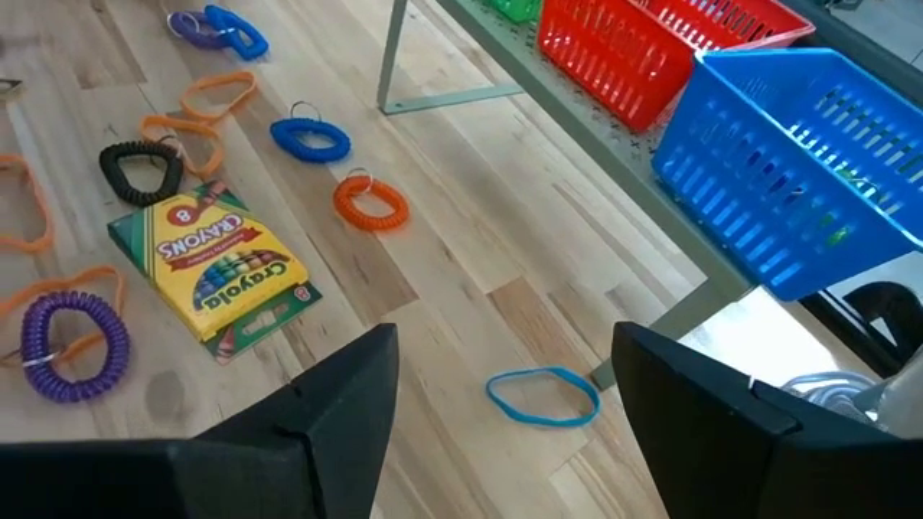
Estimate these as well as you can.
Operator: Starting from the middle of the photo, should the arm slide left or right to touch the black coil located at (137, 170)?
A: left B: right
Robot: A
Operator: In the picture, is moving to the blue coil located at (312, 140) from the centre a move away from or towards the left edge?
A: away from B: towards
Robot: B
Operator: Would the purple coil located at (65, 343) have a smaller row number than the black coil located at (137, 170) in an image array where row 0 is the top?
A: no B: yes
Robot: A
